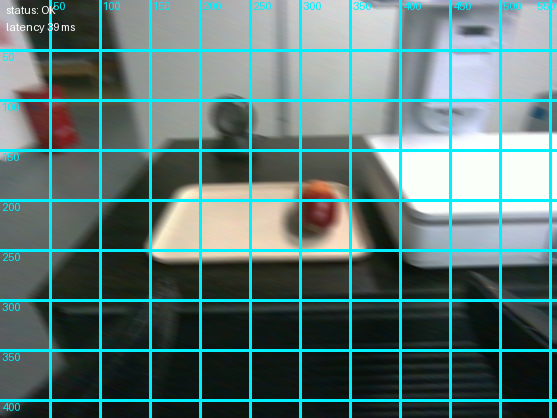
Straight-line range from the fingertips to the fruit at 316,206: 38.2 centimetres.
